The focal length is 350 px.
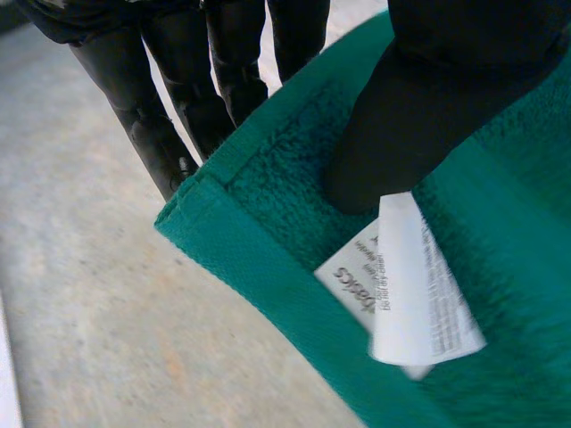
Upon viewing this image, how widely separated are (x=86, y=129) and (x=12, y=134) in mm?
165

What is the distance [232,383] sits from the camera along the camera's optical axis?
478 mm

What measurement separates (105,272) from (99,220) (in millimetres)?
97

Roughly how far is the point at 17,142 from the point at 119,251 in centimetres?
35.9

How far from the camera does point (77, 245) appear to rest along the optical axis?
583 millimetres

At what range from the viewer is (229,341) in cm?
49.6

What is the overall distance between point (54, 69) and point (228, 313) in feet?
2.205

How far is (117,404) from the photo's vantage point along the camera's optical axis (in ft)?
1.597

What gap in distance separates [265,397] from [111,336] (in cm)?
24.9

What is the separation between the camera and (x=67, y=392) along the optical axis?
49.2 cm

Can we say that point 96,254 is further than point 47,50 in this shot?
No

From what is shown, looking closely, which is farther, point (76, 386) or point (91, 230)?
point (91, 230)

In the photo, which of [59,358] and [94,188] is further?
[94,188]

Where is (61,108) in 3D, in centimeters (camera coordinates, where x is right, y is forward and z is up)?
(-46.2, 71.1, 22.3)

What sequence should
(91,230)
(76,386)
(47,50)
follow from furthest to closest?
(47,50) > (91,230) > (76,386)

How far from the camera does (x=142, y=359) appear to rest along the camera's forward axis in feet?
1.665

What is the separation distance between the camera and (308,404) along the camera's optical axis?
0.457 m

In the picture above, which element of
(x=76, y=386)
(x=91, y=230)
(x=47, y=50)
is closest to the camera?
(x=76, y=386)

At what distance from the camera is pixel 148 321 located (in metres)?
0.523

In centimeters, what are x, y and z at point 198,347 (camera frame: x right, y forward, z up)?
(-12.6, 50.1, -18.7)

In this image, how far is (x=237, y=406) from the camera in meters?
0.467

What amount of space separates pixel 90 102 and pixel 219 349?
1.852 ft

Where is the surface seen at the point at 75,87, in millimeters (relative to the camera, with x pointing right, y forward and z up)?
(-445, 732, 273)
